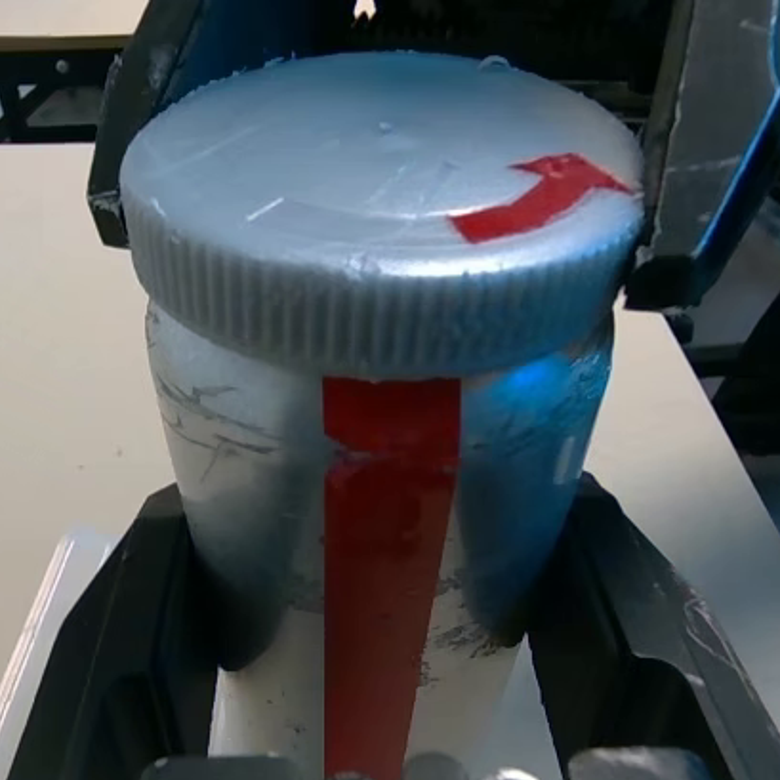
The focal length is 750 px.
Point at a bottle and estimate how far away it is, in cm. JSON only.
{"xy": [397, 571], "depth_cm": 8.2}
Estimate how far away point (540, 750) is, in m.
0.226
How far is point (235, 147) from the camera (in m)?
0.078
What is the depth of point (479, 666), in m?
0.100
